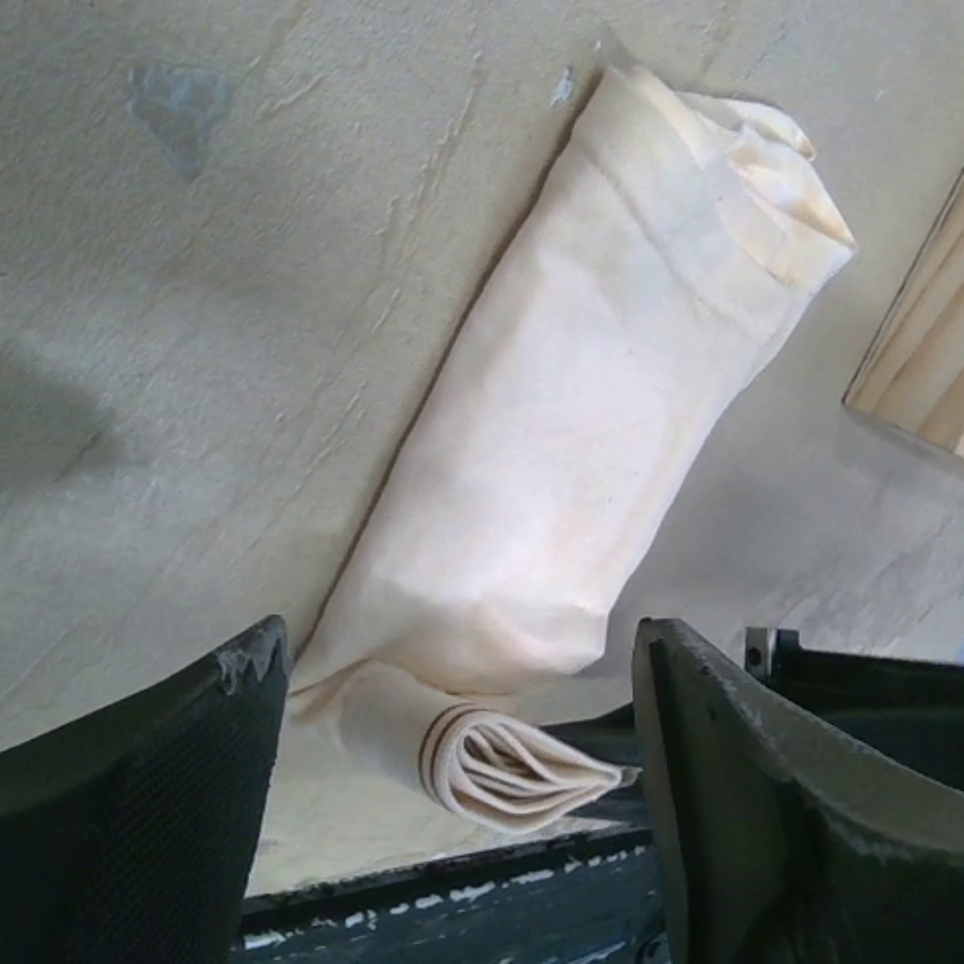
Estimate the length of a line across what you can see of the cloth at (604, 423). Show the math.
Physical size ≈ 19.3 cm
Endpoints: (424, 792), (760, 105)
Apparent size = √((760 - 424)² + (792 - 105)²) = 765 px
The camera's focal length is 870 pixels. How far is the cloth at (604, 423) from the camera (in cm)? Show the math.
Depth = focal length × physical size / apparent size = 870 × 19.3 / 765 = 21.9 cm
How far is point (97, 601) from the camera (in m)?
0.17
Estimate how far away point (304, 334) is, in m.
0.17
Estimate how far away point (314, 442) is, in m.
0.19
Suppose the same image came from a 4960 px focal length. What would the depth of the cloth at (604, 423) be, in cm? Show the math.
Depth = focal length × physical size / apparent size = 4960 × 19.3 / 765 = 125.1 cm
